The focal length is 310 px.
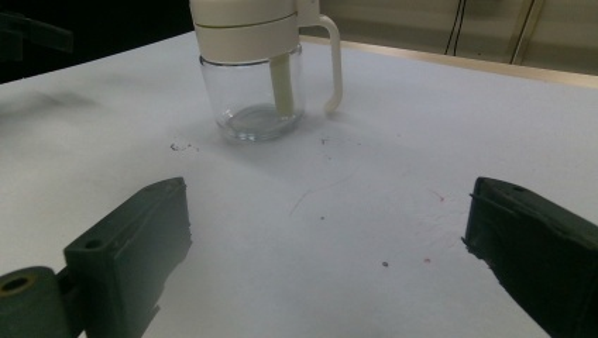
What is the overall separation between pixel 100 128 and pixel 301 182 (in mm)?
224

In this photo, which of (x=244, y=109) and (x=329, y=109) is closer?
(x=244, y=109)

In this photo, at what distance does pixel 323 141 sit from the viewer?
0.255 meters

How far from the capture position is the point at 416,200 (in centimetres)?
19.2

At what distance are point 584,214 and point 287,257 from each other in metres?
0.170

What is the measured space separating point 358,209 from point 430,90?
0.189m

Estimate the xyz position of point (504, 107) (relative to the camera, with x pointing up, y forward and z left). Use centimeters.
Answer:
(5.5, 27.5, -18.6)

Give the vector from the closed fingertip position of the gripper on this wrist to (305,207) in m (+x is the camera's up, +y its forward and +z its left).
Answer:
(-0.018, 0.083, 0.004)

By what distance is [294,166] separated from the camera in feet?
0.756

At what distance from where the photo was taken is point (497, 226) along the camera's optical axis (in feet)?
0.258

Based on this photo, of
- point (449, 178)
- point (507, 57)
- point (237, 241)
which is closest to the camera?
point (237, 241)

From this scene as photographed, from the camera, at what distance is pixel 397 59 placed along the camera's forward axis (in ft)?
1.283

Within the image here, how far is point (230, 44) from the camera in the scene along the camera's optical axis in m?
0.213

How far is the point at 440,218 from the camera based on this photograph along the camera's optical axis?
0.588 ft

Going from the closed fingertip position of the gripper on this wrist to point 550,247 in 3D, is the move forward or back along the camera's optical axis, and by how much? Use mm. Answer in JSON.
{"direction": "back", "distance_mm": 47}

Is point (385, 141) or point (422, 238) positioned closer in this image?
point (422, 238)

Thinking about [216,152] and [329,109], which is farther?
[329,109]

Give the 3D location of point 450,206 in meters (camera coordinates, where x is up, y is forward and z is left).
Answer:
(-0.023, 0.187, -0.093)

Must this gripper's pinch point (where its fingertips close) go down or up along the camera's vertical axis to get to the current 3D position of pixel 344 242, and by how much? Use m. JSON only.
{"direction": "down", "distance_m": 0.035}

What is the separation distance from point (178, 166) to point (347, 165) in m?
0.132

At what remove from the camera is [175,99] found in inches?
13.68

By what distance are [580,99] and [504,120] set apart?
0.284 feet

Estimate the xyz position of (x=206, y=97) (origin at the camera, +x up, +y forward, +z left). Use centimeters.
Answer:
(8.0, 34.6, 10.4)

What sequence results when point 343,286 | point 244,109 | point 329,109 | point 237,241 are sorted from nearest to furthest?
point 343,286, point 237,241, point 244,109, point 329,109

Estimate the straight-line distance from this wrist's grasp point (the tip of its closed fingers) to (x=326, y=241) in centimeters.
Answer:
7.0

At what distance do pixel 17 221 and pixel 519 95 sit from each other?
42.4 centimetres

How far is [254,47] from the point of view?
21.5 centimetres
